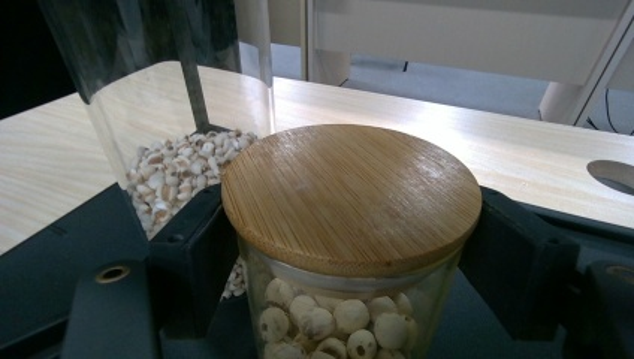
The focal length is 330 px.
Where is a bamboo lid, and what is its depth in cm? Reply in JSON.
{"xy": [350, 198], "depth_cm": 8.0}
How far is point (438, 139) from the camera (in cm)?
34.9
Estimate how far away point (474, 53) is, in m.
1.554
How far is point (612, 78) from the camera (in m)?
1.285
